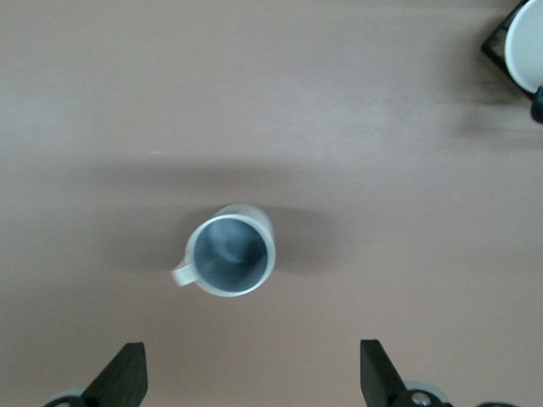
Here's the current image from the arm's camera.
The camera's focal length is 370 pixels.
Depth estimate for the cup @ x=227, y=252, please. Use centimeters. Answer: ~43.8 cm.
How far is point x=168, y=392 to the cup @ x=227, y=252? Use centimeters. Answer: ~21.4 cm.
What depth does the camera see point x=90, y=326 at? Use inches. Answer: ~18.4 in.
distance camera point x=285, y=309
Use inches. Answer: ~17.9 in.
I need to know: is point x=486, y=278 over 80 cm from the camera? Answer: No.
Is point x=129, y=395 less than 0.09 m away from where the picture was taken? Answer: No.
